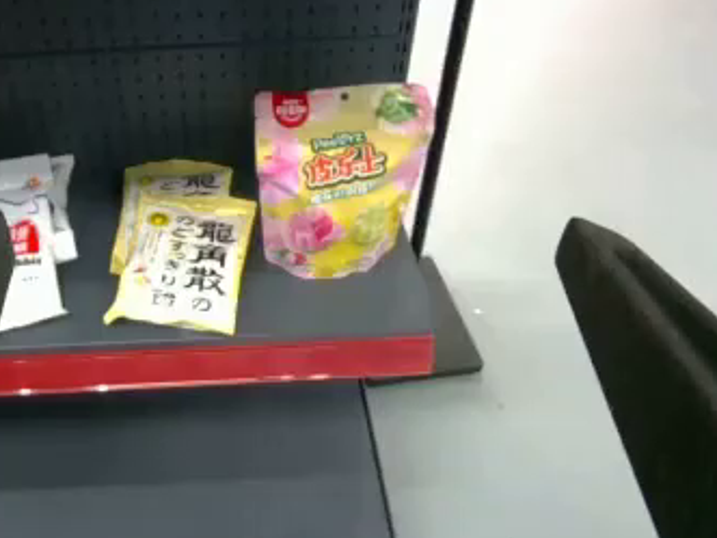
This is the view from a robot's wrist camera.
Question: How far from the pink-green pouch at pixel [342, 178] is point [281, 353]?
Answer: About 18.5cm.

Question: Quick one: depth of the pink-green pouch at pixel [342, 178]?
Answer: Somewhere near 71.5cm.

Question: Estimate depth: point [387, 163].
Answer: That's 72.0cm.

